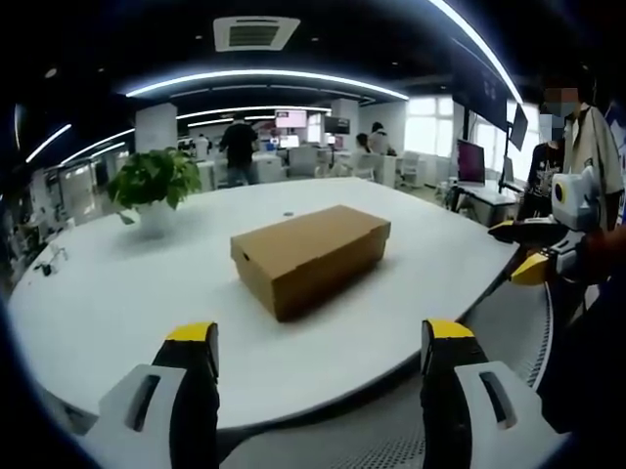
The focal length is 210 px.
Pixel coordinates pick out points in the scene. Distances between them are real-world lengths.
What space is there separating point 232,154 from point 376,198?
2.46 metres

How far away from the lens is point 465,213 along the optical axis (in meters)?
2.12

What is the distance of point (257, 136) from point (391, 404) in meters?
3.18

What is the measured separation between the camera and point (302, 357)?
244mm

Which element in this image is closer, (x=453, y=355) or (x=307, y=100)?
(x=453, y=355)

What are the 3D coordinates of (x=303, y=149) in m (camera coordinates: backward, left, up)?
(-3.518, 0.308, 1.516)

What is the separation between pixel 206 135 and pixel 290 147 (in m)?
3.65

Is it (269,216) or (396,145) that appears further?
(396,145)

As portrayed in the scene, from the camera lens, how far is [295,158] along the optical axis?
139.03 inches

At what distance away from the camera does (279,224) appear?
0.42 m

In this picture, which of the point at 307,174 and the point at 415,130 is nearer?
the point at 307,174

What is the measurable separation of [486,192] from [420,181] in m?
4.42

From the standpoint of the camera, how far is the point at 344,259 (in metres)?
0.36

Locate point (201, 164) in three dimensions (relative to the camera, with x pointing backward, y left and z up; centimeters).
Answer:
(-285.5, 196.8, 112.1)

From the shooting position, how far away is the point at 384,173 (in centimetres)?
415.1

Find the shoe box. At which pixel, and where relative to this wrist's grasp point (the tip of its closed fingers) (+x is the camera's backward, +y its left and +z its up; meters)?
(311, 256), offset (-0.187, 0.011, 0.015)

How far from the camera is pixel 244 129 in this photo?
2.52m

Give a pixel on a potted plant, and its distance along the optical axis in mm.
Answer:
(154, 186), 456 mm

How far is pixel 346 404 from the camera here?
20.1 centimetres
